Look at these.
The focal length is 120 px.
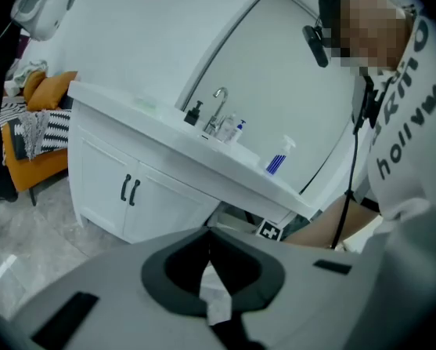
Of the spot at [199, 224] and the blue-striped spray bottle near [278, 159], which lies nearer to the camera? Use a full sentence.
Between the spot at [199, 224] and the blue-striped spray bottle near [278, 159], the lens is nearest to the spot at [199, 224].
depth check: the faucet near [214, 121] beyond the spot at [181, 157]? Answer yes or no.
Yes.
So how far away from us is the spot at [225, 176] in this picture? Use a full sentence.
The spot at [225, 176] sits 13.4 inches from the camera.
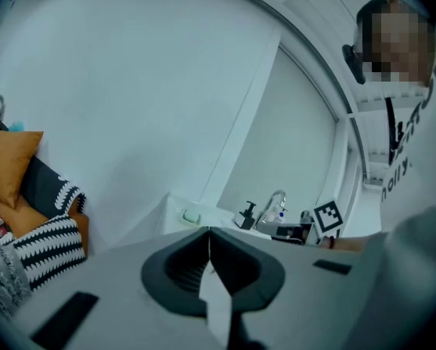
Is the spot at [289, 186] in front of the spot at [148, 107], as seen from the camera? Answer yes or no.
No.
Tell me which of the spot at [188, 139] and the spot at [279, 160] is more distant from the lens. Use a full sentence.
Seen from the camera, of the spot at [188, 139] and the spot at [279, 160] the further one is the spot at [279, 160].
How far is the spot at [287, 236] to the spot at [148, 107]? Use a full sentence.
The 3D distance between the spot at [287, 236] and the spot at [148, 107] comes to 25.6 inches.
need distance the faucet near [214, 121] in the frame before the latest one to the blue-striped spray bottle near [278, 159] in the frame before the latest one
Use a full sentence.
The actual distance between the faucet near [214, 121] in the frame before the latest one and the blue-striped spray bottle near [278, 159] in the frame before the latest one is close to 16.9 inches.
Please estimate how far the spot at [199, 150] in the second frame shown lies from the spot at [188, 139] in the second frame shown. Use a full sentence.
distance from the spot at [199, 150] in the second frame shown to the spot at [188, 139] in the second frame shown is roughly 2.9 inches
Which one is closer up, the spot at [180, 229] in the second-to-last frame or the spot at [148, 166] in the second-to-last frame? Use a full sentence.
Comparing how far the spot at [180, 229] in the second-to-last frame and the spot at [148, 166] in the second-to-last frame are from the camera, the nearer is the spot at [148, 166] in the second-to-last frame.
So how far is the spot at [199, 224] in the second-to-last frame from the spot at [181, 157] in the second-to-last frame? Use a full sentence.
The distance of the spot at [199, 224] in the second-to-last frame from the spot at [181, 157] in the second-to-last frame is about 10.7 inches.
